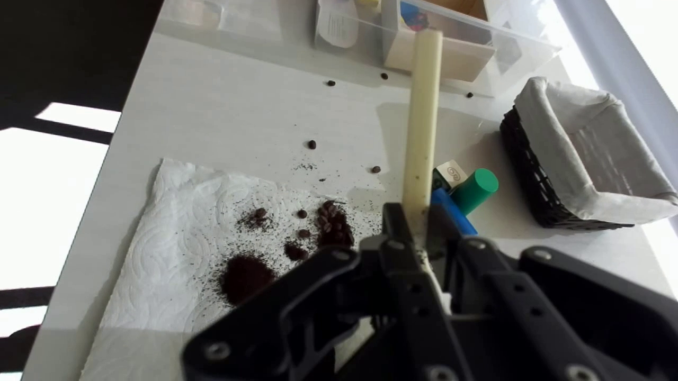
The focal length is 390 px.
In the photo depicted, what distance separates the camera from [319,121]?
17.25 inches

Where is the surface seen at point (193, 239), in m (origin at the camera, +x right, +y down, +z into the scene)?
(-0.124, 0.040, 0.324)

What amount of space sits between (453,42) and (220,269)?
38.4cm

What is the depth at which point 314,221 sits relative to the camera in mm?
369

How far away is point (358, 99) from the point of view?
1.571 ft

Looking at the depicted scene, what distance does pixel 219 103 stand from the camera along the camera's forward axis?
0.406 metres

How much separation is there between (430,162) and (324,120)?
0.295 m

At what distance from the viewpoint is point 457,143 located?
1.628 ft

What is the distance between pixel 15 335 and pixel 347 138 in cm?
98.9

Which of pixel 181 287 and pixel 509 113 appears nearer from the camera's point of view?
pixel 181 287

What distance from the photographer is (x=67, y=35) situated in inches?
54.04

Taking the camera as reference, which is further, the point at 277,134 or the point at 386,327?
the point at 277,134

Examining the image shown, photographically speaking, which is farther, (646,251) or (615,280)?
(646,251)

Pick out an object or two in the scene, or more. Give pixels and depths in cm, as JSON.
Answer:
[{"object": "pale handle", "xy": [422, 122], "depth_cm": 15.8}]

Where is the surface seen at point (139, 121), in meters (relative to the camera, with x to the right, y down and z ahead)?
(-0.191, -0.067, 0.366)

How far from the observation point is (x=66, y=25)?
139.3 cm

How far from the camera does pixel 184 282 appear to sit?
0.996 ft

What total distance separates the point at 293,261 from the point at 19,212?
107.0 cm
